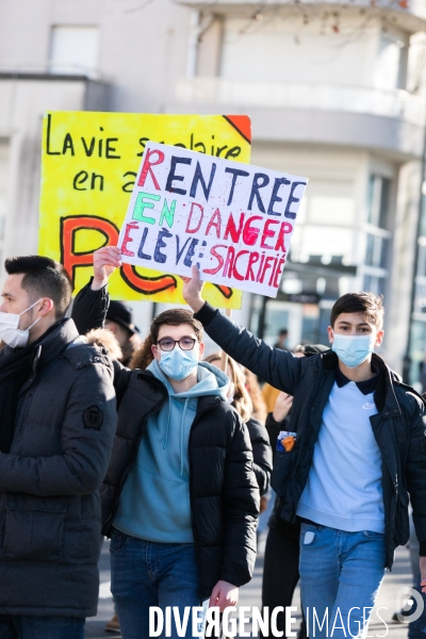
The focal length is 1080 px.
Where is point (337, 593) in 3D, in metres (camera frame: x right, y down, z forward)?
(0.56, 1.24, 4.88)

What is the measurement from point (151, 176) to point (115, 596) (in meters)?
2.05

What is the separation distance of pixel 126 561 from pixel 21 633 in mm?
726

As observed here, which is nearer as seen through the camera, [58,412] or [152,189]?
[58,412]

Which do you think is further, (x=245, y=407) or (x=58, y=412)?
(x=245, y=407)

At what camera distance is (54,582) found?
3.74 metres

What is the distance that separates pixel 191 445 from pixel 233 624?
1805mm

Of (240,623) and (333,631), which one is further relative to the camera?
(240,623)

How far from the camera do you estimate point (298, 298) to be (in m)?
22.5

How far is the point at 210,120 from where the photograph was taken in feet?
21.9

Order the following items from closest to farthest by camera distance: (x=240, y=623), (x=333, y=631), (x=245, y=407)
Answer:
(x=333, y=631), (x=245, y=407), (x=240, y=623)

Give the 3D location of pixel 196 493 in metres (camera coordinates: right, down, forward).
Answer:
(-0.07, 0.71, 4.39)

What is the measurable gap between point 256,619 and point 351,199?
1768cm

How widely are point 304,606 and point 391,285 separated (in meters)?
20.7

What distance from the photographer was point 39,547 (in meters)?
3.70

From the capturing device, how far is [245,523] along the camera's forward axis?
4438 mm

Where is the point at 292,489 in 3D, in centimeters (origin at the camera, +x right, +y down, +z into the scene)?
(36, 77, 490)

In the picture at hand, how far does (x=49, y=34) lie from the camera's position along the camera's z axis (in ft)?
83.0

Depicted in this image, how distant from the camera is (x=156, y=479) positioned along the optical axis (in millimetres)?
4465

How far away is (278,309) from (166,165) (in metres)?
18.7

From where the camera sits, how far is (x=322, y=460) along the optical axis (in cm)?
493

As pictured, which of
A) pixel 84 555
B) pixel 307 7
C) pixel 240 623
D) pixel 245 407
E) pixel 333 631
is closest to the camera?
pixel 84 555

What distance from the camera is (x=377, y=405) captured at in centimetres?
489
